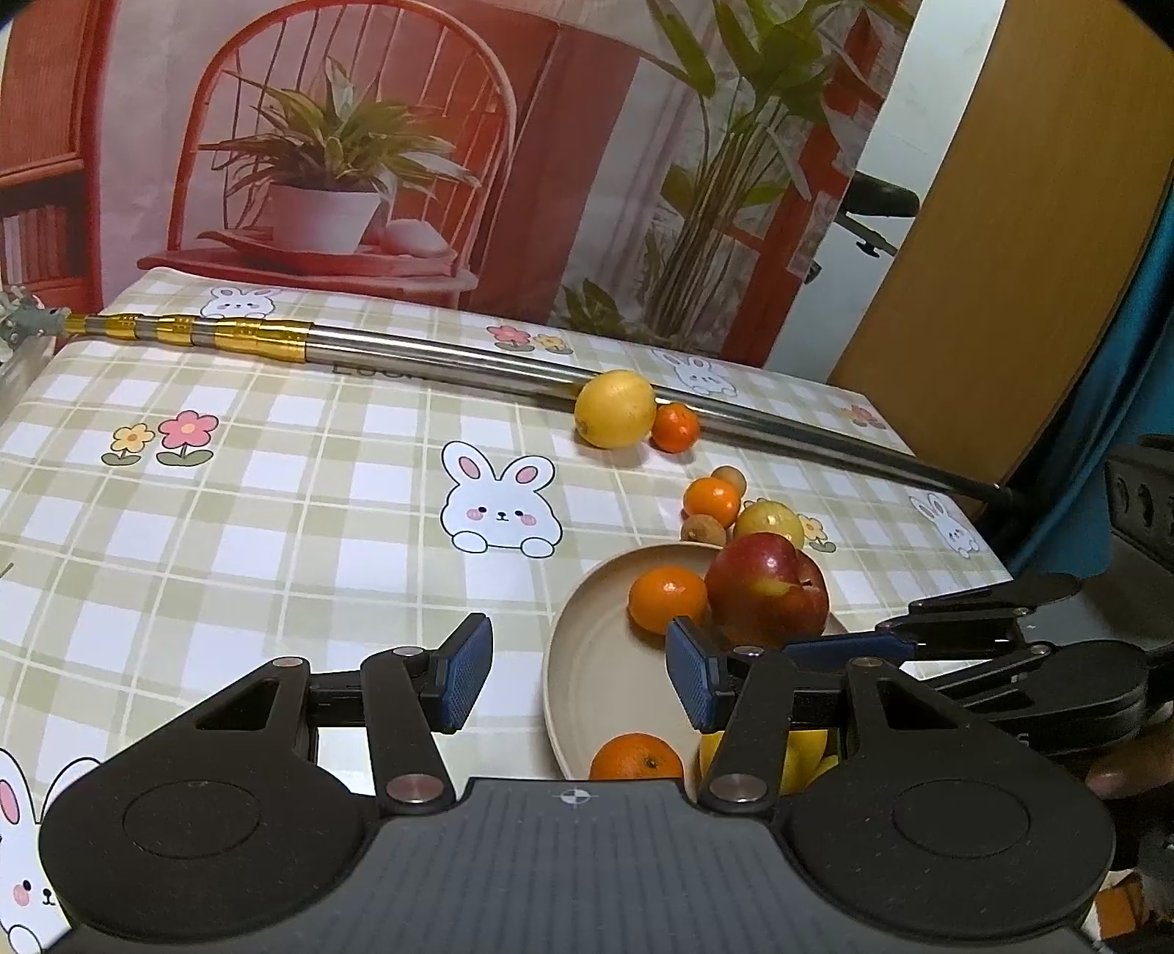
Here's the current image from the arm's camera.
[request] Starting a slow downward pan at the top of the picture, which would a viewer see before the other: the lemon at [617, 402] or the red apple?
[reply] the lemon
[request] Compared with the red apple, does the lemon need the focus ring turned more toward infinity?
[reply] yes
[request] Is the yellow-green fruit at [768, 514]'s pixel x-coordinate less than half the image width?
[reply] no
